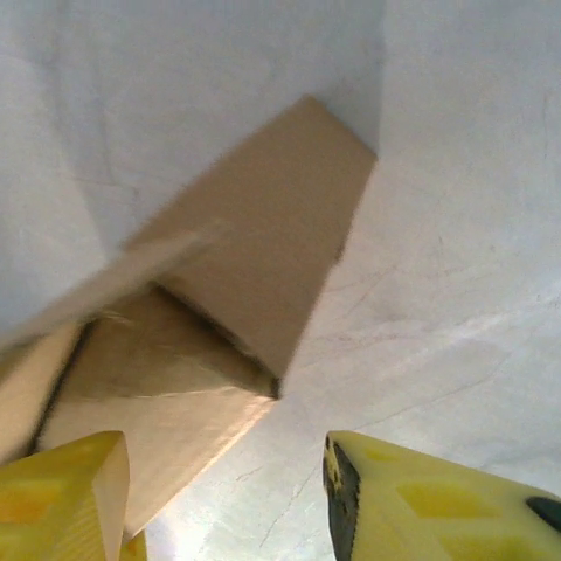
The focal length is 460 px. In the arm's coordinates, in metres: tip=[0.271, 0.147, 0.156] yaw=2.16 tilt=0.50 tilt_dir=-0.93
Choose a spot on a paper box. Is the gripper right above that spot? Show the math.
Paper box: at (210, 339)
Going straight down, the gripper lands at: (251, 415)
Gap right in the picture ≈ -0.011 m
Gap up in the picture ≈ 0.016 m
Picture right, in the arm's axes = (cos(yaw), sin(yaw)) = (cos(2.16), sin(2.16)) = (-0.556, 0.831)
Picture up, in the arm's axes = (-sin(yaw), cos(yaw)) = (-0.831, -0.556)
Move = gap right × picture right + gap up × picture up = -0.011 × (-0.556, 0.831) + 0.016 × (-0.831, -0.556) = (-0.007, -0.018) m
New position = tip + move = (0.271, 0.147) + (-0.007, -0.018) = (0.264, 0.129) m
Length of the move = √((-0.007)² + (-0.018)²) = 0.019 m
Lined up (within 0.02 m)? 0.019 < 0.02, so yes
